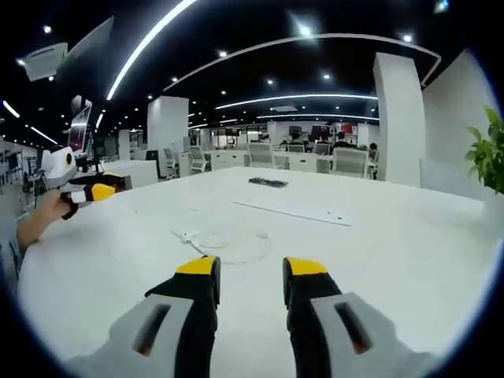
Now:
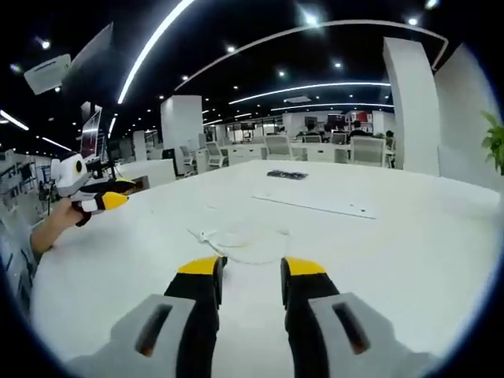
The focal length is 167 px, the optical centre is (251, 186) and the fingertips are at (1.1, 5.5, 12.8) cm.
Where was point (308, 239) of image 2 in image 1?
[286, 243]
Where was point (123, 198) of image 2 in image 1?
[111, 191]
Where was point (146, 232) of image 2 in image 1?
[129, 232]
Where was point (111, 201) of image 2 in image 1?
[100, 192]
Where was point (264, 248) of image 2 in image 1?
[244, 250]
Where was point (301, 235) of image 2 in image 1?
[280, 239]
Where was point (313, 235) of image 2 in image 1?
[291, 240]
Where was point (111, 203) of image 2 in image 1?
[99, 195]
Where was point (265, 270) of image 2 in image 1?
[248, 270]
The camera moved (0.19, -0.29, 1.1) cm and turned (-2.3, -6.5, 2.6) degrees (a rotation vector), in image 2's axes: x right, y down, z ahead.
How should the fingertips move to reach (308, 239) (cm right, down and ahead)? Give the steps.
Same point in image 1: (286, 243)
Lens distortion: small
With the camera's turn undone = (286, 243) rotated by (2.3, 6.5, -2.6) degrees = (308, 235)
Parallax in y = 235 - 239 = -4 px, too small to triangulate
Estimated depth ≈ 22.3 cm
Right of the camera ≈ 8.3 cm
Down from the camera ≈ 7.7 cm
From the fingertips = (right, down, depth) - fingertips = (8.3, 7.7, 22.3) - (1.1, 5.5, 12.8) = (7.2, 2.2, 9.5) cm
If I closed now, would that point be between the fingertips? no
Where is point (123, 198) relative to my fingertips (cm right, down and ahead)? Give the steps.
Same point in image 1: (111, 191)
Lens distortion: too large to triangulate
Estimated depth ≈ 22.0 cm
Right of the camera ≈ -21.6 cm
Down from the camera ≈ 2.0 cm
From the fingertips = (right, down, depth) - fingertips = (-21.6, 2.0, 22.0) - (1.1, 5.5, 12.8) = (-22.7, -3.5, 9.2) cm
If I closed now, would that point be between the fingertips? no
